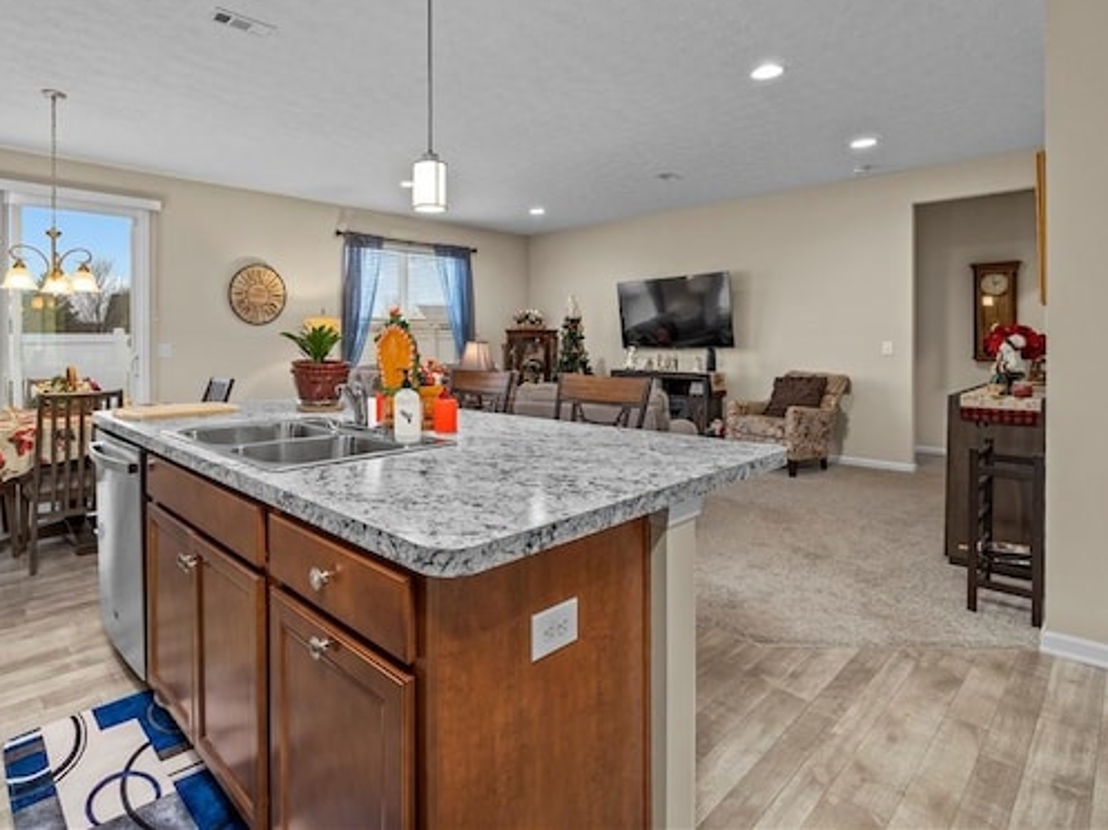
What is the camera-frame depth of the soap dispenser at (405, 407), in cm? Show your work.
Opposite edges: (407, 370), (407, 444)
Physical size across the view: about 20.9 cm
Size in pixels = 444 - 370 = 74 px
Focal length: about 650 px
Distance = focal length * physical size / size in pixels = 650 * 20.9 / 74 = 183.6 cm
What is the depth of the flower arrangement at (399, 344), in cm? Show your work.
Opposite edges: (390, 310), (402, 385)
Physical size across the view: about 22.5 cm
Size in pixels = sqrt((402 - 390)^2 + (385 - 310)^2) = 76 px
Distance = focal length * physical size / size in pixels = 650 * 22.5 / 76 = 192.4 cm
